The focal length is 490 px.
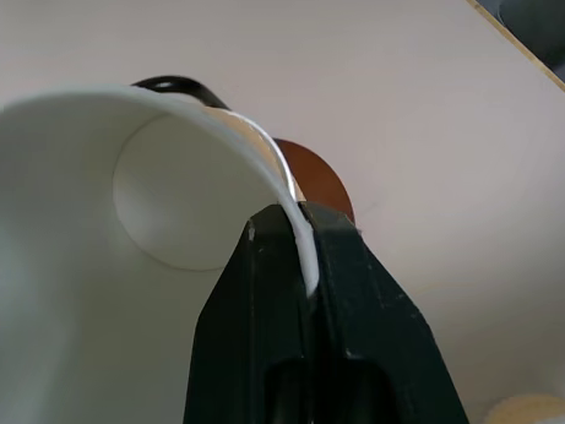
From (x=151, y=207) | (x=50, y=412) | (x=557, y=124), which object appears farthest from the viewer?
(x=557, y=124)

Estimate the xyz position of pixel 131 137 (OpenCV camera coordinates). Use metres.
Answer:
(-0.042, -0.021, 0.131)

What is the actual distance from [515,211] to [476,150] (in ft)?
0.117

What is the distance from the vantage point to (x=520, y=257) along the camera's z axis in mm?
247

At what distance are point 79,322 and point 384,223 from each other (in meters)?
0.178

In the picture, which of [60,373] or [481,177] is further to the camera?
[481,177]

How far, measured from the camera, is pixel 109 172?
134 millimetres

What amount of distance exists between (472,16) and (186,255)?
21.1 centimetres

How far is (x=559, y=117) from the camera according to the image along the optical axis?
250 millimetres

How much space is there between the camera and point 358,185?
26.3cm

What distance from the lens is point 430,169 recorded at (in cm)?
25.8

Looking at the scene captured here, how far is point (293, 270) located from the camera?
69mm

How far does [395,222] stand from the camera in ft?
0.846

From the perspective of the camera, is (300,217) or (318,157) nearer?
(300,217)

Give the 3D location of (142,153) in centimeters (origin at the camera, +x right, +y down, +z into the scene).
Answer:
(-4.0, -1.7, 13.5)

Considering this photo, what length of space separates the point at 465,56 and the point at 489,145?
0.050 meters

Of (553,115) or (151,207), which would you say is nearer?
(151,207)

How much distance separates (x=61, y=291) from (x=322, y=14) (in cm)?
22.6

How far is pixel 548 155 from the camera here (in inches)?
9.82

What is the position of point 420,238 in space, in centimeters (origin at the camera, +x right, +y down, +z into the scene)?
(7.0, 1.3, 25.5)

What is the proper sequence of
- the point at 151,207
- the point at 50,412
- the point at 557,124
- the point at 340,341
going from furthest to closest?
the point at 557,124 → the point at 151,207 → the point at 50,412 → the point at 340,341

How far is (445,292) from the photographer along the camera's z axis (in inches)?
9.87

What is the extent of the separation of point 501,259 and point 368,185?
0.241 ft
